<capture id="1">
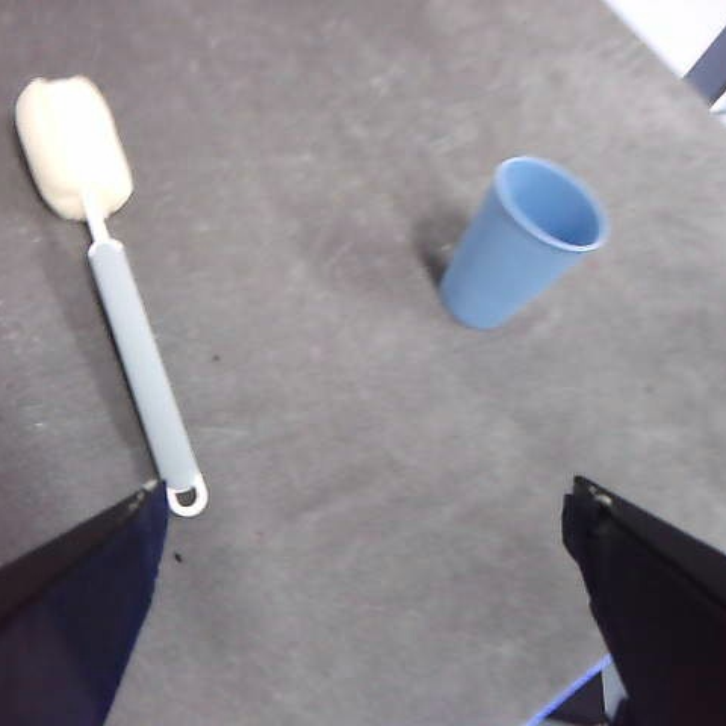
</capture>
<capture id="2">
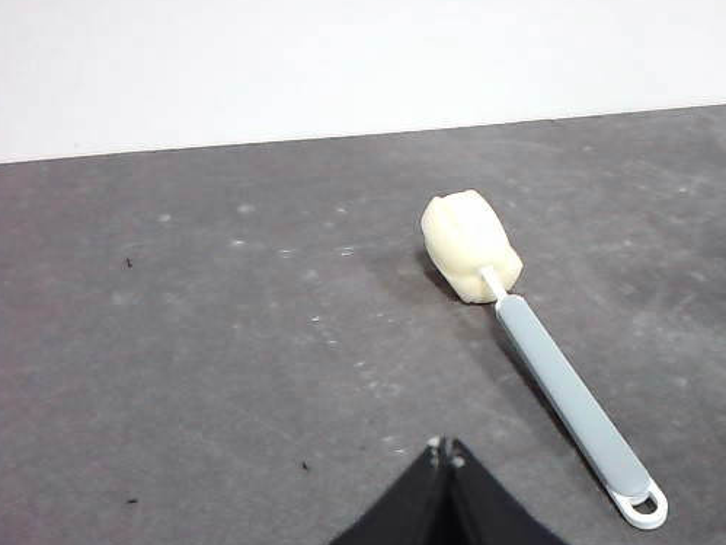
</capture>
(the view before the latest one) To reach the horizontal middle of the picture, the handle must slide right.
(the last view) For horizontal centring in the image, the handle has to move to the left.
